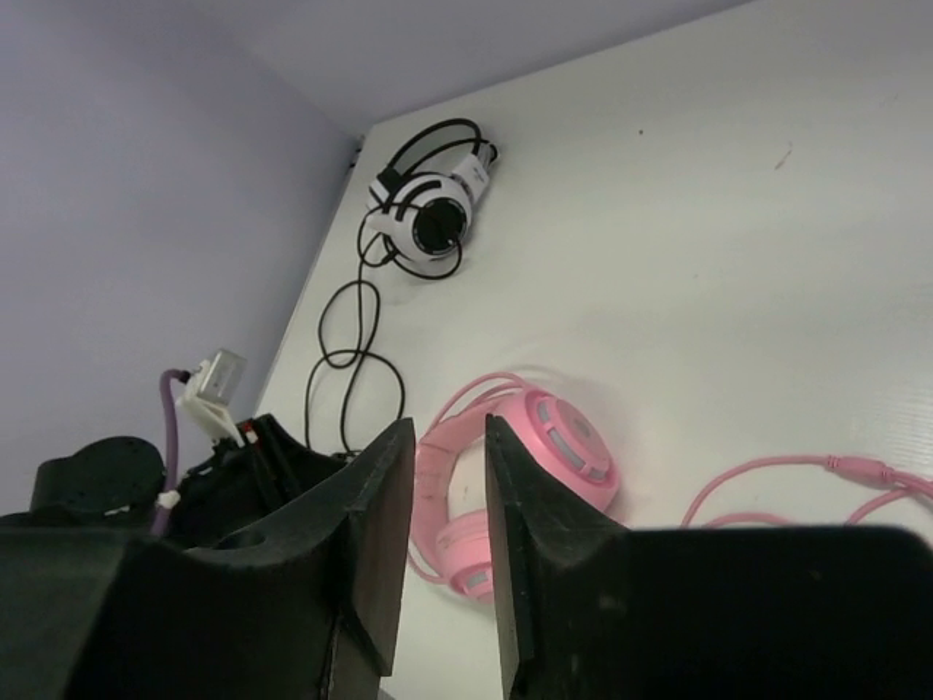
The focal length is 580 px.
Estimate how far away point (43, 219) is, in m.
0.69
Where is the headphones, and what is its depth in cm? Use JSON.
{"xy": [419, 207], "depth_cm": 60.2}
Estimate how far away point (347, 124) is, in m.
0.96
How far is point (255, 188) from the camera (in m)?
0.88
